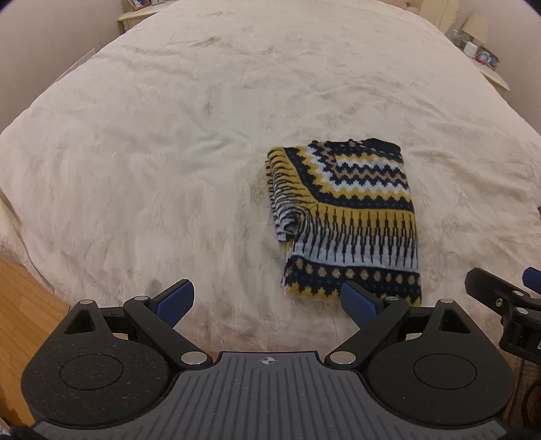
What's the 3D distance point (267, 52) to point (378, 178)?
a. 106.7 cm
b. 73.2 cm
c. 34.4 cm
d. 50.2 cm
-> d
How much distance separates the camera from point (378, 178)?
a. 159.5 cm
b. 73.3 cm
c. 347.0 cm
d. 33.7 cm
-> d
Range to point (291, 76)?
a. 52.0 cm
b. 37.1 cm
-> a
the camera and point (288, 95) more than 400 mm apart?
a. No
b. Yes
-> b
